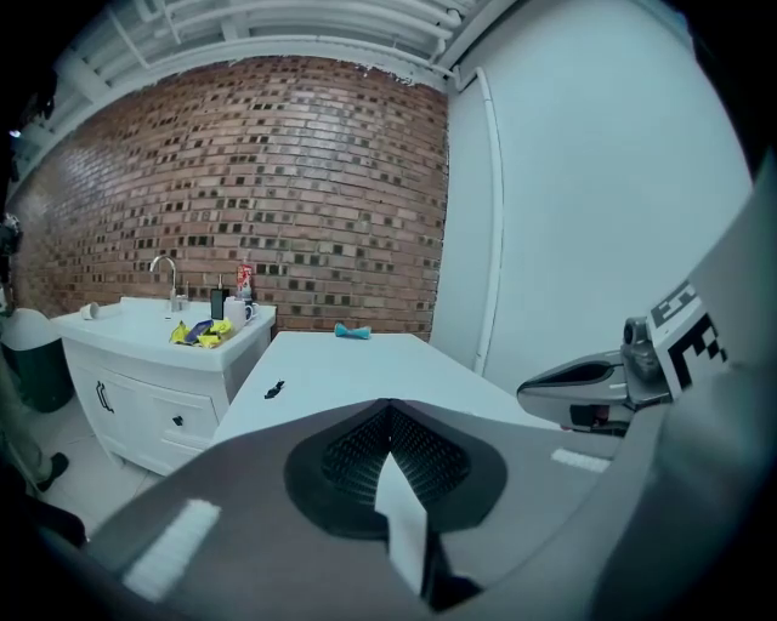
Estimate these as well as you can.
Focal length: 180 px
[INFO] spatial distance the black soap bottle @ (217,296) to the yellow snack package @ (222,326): 30.4 cm
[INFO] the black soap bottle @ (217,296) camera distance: 59.1 cm
